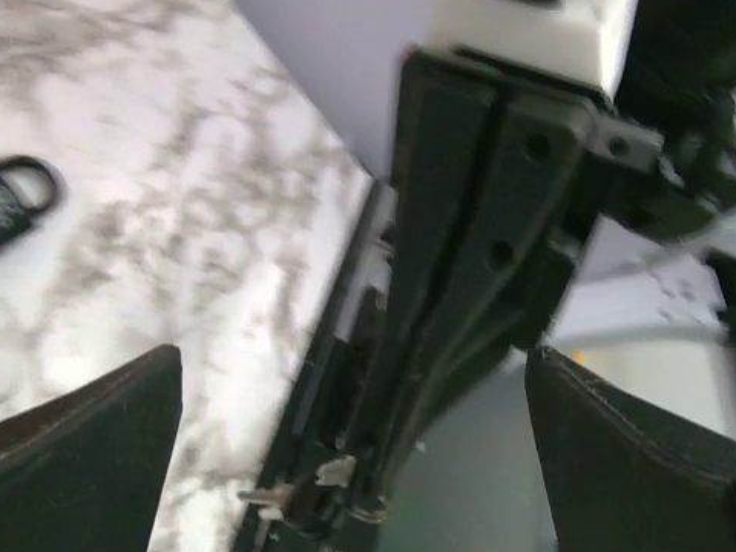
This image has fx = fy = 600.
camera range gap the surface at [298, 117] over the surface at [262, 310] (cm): 13.8
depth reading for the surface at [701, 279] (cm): 47.2
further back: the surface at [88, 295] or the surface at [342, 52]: surface at [342, 52]
